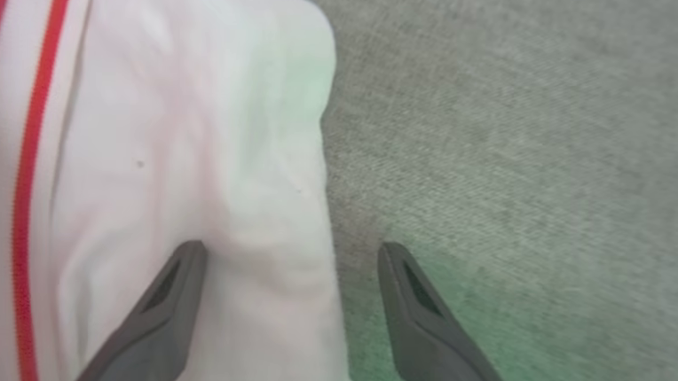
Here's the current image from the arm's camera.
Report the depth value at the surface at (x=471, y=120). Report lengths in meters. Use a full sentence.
The estimated depth of the surface at (x=471, y=120) from the camera is 0.124 m.
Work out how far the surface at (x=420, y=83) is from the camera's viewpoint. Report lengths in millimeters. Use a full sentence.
The z-distance from the camera to the surface at (x=420, y=83) is 125 mm.
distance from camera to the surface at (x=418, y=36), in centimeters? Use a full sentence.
Seen from the camera, the surface at (x=418, y=36) lies at a depth of 12.9 cm.
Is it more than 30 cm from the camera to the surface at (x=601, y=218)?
No.
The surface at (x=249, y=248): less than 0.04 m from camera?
No.
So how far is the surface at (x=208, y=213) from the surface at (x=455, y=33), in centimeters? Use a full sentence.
The surface at (x=208, y=213) and the surface at (x=455, y=33) are 8.8 cm apart.
